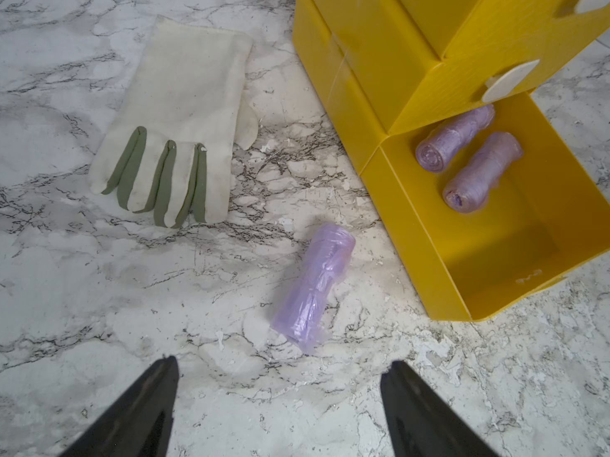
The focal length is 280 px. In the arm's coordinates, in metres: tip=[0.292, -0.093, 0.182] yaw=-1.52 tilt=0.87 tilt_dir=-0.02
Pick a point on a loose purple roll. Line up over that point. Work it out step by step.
Loose purple roll: at (314, 286)
Spot straight below the gripper: (260, 350)
Offset right in the image: about 0.045 m
Offset up in the image: about 0.048 m
Image right, in the arm's axes = (cos(yaw), sin(yaw)) = (cos(-1.52), sin(-1.52)) = (0.051, -0.999)
Image up, in the arm's axes = (-sin(yaw), cos(yaw)) = (0.999, 0.051)
Move = offset right * image right + offset up * image up = 0.045 * (0.051, -0.999) + 0.048 * (0.999, 0.051) = (0.050, -0.043) m
Target = tip + move = (0.292, -0.093) + (0.050, -0.043) = (0.342, -0.136) m
Distance to move = sqrt(0.050^2 + (-0.043)^2) = 0.066 m
Lined up to begin with (within 0.02 m)? 0.066 >= 0.02, so no
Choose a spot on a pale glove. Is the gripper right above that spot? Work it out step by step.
Pale glove: at (176, 111)
Spot straight below the gripper: (260, 350)
Offset right in the image: about -0.102 m
Offset up in the image: about 0.236 m
Image right, in the arm's axes = (cos(yaw), sin(yaw)) = (cos(-1.52), sin(-1.52)) = (0.051, -0.999)
Image up, in the arm's axes = (-sin(yaw), cos(yaw)) = (0.999, 0.051)
Move = offset right * image right + offset up * image up = -0.102 * (0.051, -0.999) + 0.236 * (0.999, 0.051) = (0.231, 0.114) m
Target = tip + move = (0.292, -0.093) + (0.231, 0.114) = (0.523, 0.021) m
Distance to move = sqrt(0.231^2 + 0.114^2) = 0.258 m
Lined up (within 0.02 m)? 0.258 >= 0.02, so no
